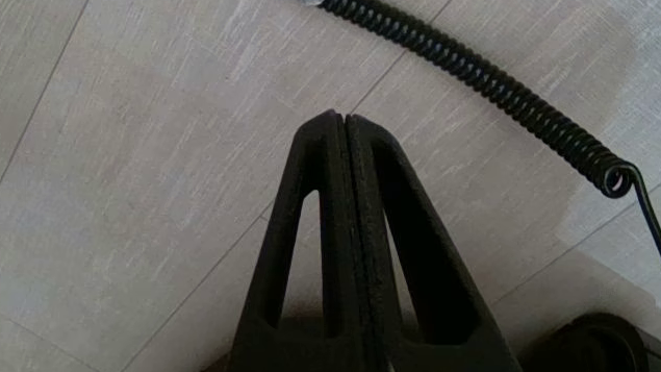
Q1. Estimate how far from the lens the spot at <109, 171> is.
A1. 56.5 centimeters

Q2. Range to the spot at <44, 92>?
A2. 52.9 centimeters

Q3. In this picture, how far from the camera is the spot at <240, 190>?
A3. 55.1 centimeters

